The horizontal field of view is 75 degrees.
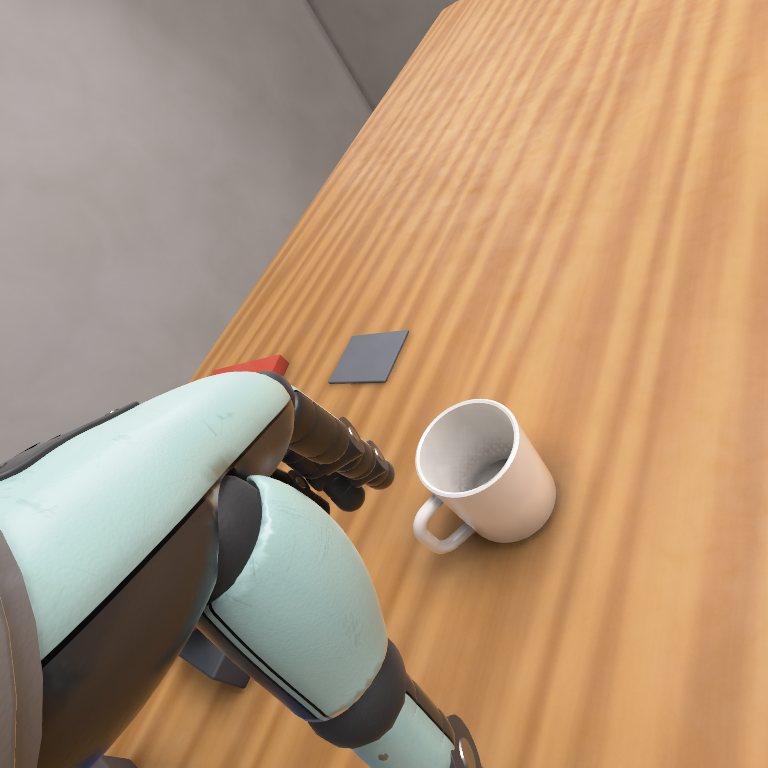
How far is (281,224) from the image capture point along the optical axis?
2650 mm

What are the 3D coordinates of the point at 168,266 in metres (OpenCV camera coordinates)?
(-0.944, -0.515, 2.179)

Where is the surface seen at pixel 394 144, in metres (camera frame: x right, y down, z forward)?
(0.025, -0.569, 1.181)

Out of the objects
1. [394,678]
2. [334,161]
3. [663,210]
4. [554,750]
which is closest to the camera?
[394,678]

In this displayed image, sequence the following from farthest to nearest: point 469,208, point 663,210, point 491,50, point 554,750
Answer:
1. point 491,50
2. point 469,208
3. point 663,210
4. point 554,750

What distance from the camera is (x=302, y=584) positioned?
85mm

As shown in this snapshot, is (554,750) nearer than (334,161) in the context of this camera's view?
Yes

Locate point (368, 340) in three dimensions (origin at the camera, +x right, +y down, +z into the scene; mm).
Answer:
(-23, -64, 728)

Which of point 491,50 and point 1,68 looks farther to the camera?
point 1,68

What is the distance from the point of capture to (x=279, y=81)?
8.708 feet

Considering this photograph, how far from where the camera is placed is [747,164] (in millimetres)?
538

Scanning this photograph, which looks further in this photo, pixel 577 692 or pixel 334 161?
pixel 334 161

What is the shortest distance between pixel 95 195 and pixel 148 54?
0.699 metres

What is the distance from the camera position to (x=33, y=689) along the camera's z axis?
4.9 cm

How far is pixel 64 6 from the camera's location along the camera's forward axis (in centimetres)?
188.8

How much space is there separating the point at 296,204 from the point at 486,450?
2560 mm

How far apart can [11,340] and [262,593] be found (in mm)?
2113

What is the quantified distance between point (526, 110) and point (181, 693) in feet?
3.369

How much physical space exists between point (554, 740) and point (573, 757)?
14mm

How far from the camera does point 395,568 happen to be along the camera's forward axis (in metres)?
0.475

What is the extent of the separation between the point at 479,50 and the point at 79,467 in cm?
148.6

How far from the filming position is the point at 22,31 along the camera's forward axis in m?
1.785

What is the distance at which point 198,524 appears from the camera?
75mm
